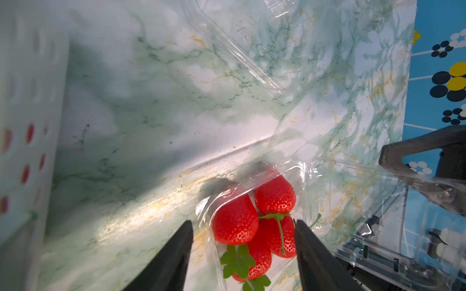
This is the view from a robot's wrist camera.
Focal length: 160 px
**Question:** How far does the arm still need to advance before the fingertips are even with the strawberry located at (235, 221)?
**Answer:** The strawberry located at (235, 221) is 0.028 meters ahead.

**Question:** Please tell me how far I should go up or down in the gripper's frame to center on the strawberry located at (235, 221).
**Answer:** Move 0.031 meters down.

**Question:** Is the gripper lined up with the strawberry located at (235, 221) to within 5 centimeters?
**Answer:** Yep

